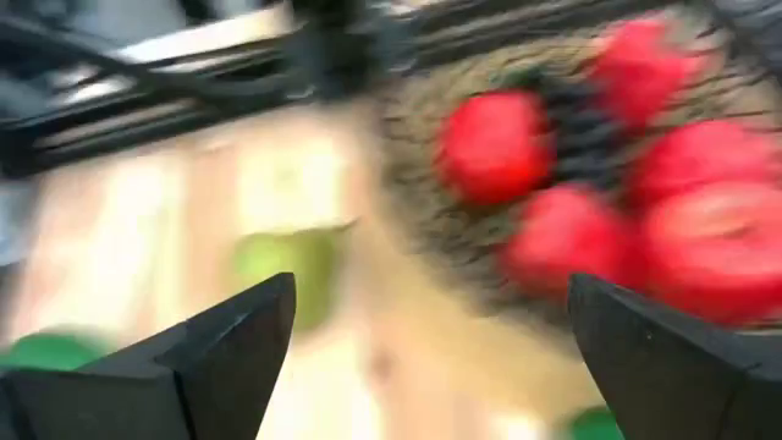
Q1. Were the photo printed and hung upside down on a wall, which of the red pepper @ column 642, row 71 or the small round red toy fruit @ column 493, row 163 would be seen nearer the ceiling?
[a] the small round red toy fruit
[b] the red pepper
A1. a

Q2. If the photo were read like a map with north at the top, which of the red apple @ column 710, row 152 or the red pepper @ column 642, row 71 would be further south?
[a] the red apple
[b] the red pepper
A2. a

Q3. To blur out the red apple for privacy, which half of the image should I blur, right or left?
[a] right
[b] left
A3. a

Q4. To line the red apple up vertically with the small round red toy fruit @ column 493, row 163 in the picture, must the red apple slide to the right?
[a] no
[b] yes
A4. a

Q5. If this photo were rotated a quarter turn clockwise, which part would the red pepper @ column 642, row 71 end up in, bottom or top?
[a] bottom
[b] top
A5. a

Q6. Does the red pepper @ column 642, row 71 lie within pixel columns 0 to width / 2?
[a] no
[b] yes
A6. a

